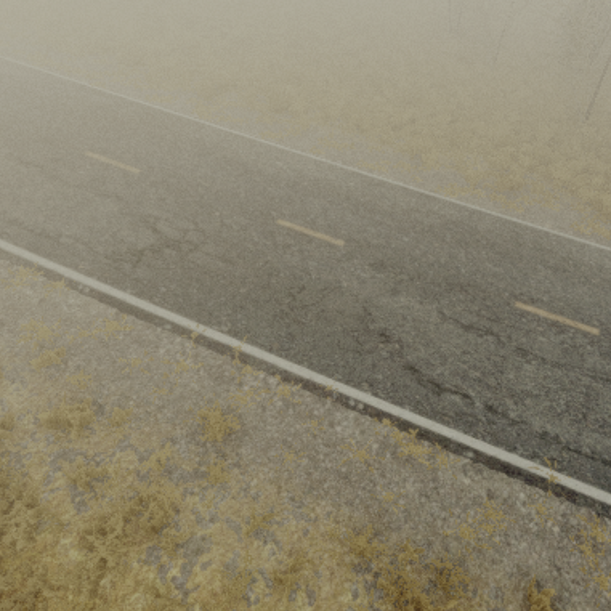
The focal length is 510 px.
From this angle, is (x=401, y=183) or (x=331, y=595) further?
(x=401, y=183)

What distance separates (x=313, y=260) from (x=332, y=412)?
12.4 ft

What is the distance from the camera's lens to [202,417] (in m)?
8.89

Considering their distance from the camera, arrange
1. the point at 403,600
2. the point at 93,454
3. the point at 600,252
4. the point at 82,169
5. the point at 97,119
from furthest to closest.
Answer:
the point at 97,119 > the point at 82,169 > the point at 600,252 > the point at 93,454 > the point at 403,600

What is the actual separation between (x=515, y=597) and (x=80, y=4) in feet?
95.6

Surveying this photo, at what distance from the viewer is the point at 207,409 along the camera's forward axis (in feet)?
28.1

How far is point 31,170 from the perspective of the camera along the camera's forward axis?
1348 centimetres

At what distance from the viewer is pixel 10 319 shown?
33.7 feet

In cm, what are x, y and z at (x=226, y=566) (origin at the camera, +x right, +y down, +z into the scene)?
(-97, 338, 733)

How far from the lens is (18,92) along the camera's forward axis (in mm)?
16770

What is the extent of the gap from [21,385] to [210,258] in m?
4.06

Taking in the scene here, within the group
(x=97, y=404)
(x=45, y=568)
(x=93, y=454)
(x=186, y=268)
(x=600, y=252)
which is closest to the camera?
(x=45, y=568)

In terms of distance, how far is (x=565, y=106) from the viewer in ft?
63.1

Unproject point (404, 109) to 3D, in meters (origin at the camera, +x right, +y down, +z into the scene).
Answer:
(3.80, -7.47, 18.54)

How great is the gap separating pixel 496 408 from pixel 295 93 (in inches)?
558

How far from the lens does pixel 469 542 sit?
7.52 metres

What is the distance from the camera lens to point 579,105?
1865cm

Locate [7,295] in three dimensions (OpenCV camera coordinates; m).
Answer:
(-5.65, -0.27, 10.72)

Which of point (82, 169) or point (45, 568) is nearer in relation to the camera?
point (45, 568)

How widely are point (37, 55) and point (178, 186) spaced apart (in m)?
11.4

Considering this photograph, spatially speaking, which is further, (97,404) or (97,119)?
(97,119)

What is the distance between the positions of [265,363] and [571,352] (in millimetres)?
5969

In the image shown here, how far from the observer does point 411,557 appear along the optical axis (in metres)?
7.32
